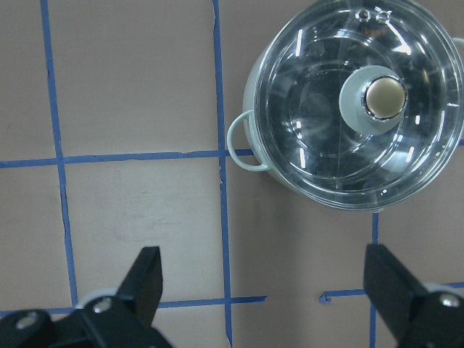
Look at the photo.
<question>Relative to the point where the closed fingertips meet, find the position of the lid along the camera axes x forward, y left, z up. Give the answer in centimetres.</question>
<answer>(26.7, -12.6, 18.8)</answer>
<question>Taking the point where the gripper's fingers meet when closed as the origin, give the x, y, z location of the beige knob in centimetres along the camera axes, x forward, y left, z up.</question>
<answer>(16.3, -13.0, 11.2)</answer>
